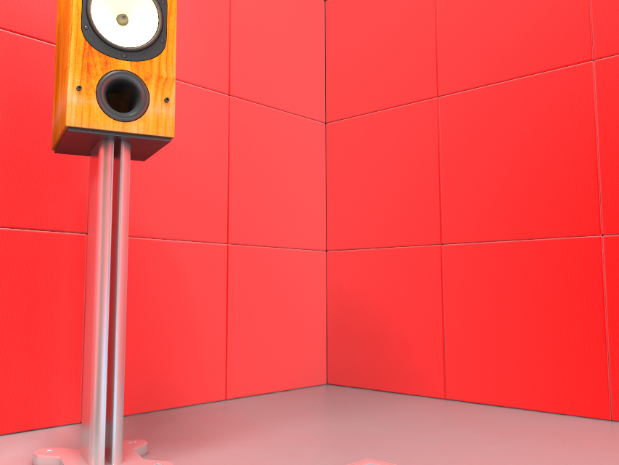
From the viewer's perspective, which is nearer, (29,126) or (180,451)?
(180,451)

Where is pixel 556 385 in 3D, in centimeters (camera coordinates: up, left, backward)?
(-43, -70, -186)

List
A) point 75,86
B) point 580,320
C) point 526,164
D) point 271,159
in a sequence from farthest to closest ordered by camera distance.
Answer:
point 271,159 > point 526,164 > point 580,320 > point 75,86

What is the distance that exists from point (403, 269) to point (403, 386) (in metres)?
0.39

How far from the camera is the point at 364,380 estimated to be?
2310mm

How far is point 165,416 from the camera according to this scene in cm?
178

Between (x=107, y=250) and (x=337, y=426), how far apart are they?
2.61 feet

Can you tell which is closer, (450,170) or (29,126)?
(29,126)

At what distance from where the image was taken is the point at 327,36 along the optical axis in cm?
254

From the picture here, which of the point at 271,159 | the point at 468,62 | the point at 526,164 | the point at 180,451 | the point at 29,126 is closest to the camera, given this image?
the point at 180,451

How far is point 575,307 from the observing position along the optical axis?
72.5 inches

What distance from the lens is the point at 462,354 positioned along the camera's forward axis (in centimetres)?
206

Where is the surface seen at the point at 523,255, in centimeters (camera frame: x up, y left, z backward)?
(-7, -64, -195)

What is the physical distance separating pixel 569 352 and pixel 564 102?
719 mm

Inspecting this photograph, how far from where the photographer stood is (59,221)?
167 centimetres

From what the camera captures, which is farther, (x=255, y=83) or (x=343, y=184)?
(x=343, y=184)

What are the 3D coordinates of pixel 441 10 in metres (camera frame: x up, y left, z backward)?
(0.75, -0.45, -2.20)

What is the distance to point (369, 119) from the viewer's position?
2.37 meters

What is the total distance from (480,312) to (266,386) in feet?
2.45

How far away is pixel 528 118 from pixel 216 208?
3.30ft

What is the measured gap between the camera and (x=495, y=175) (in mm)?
2028

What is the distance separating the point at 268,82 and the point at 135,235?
0.79 metres

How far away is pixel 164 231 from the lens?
1.92m
